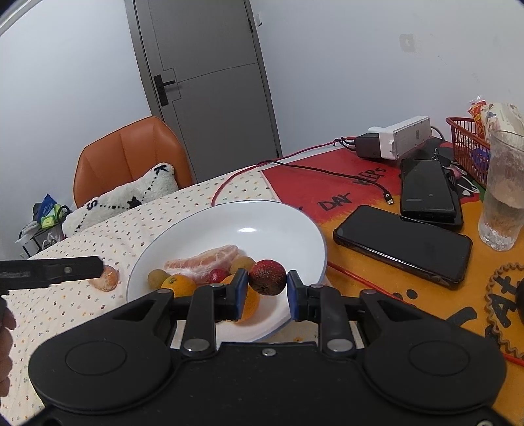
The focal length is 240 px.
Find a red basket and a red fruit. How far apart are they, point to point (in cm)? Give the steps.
Red basket: at (470, 150), depth ≈ 32.4 cm
Red fruit: at (266, 274), depth ≈ 13.5 cm
Difference in the image plane ≈ 40.4 cm
Depth difference = 32.4 - 13.5 = 18.9 cm
Distance = √(difference in the image plane² + depth difference²) = √(40.4² + 18.9²) = 44.6 cm
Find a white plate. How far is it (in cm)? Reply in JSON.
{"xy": [266, 229], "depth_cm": 28.7}
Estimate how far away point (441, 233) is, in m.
0.228
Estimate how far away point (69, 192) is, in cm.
151.9
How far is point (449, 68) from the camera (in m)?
0.386
